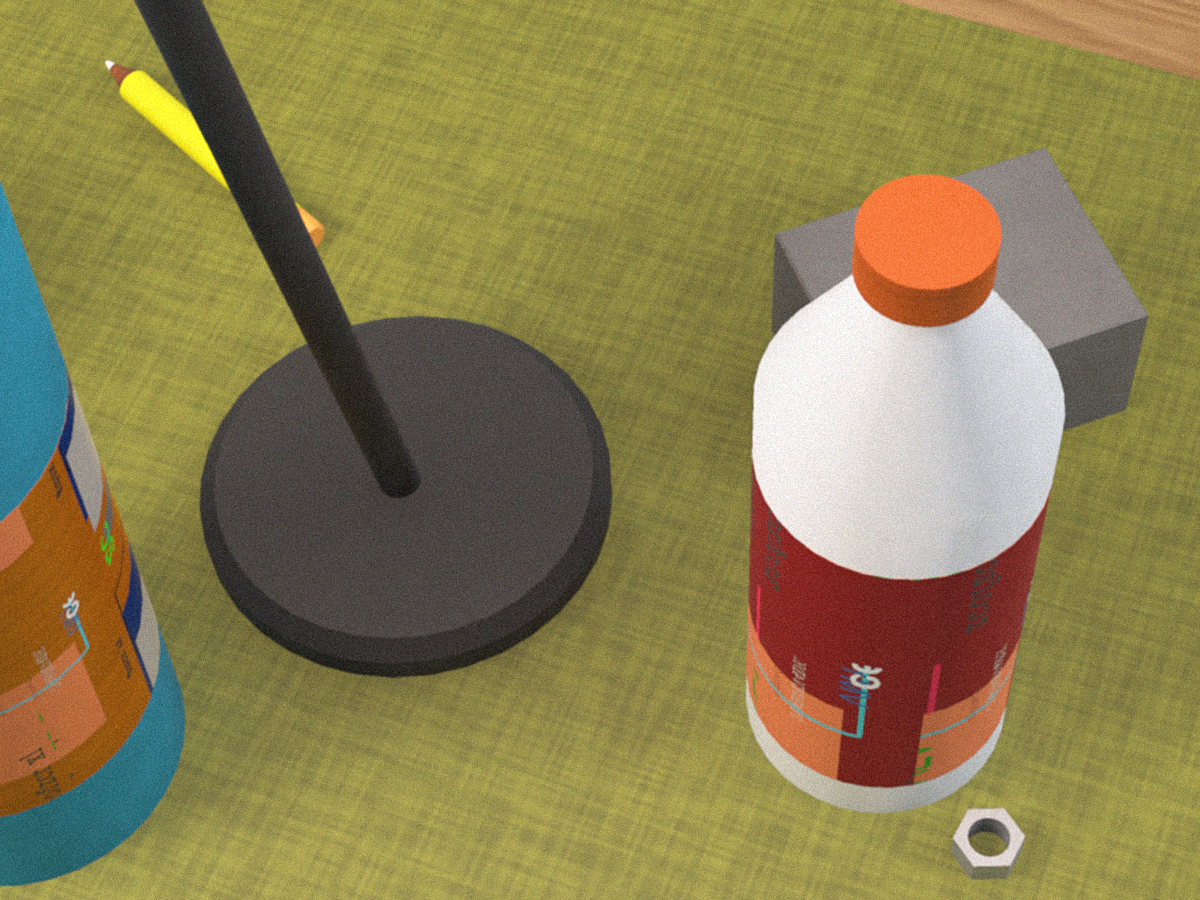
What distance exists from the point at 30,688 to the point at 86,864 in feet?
0.301

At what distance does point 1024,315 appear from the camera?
2.324 ft

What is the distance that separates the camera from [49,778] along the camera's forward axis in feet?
2.090

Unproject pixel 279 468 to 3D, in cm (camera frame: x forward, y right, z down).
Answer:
(72.4, -9.0, 0.5)

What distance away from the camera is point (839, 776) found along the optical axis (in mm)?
666

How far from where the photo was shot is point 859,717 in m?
0.637

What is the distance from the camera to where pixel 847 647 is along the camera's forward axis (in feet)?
2.002

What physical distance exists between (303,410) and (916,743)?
0.670ft

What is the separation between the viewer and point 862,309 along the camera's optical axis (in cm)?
54.7

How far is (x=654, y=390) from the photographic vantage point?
2.482ft

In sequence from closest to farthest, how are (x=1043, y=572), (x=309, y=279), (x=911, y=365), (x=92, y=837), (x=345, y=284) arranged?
(x=911, y=365), (x=309, y=279), (x=92, y=837), (x=1043, y=572), (x=345, y=284)

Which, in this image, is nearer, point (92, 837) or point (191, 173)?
point (92, 837)

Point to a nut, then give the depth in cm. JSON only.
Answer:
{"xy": [995, 826], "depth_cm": 67.1}

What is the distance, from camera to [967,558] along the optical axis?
0.576 m

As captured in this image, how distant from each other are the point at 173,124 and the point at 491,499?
18.0 centimetres

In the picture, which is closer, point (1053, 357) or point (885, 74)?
point (1053, 357)

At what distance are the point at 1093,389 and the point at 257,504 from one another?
23.7 cm

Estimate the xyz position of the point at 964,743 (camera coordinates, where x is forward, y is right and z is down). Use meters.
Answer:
(0.659, 0.093, 0.075)
